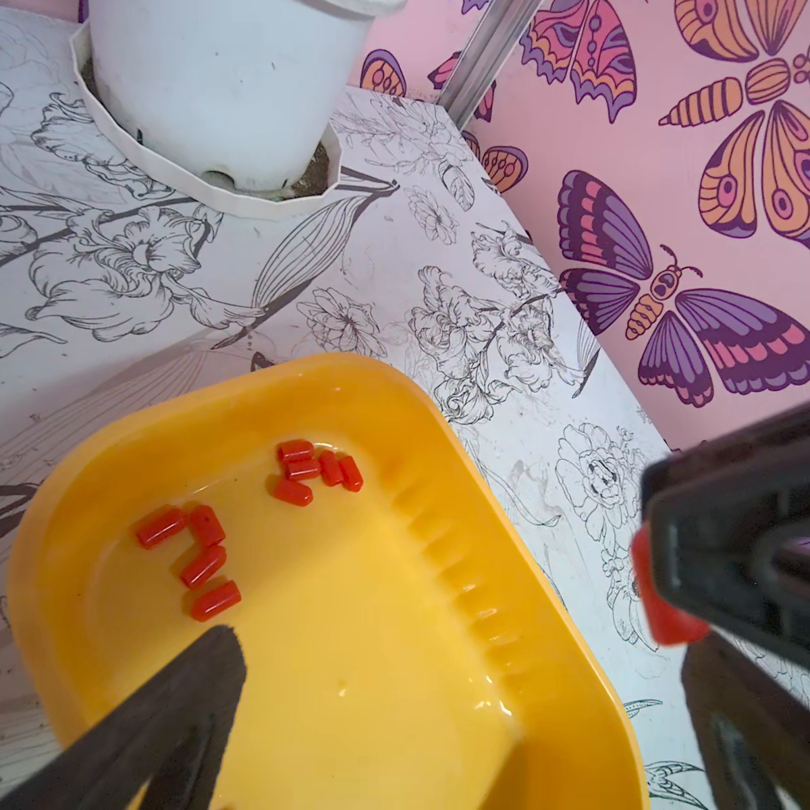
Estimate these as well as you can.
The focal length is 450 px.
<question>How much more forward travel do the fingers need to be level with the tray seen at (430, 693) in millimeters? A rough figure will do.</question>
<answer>around 80 mm</answer>
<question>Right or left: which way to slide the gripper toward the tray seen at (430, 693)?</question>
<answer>left</answer>
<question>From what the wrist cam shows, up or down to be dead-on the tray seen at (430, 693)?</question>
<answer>down</answer>
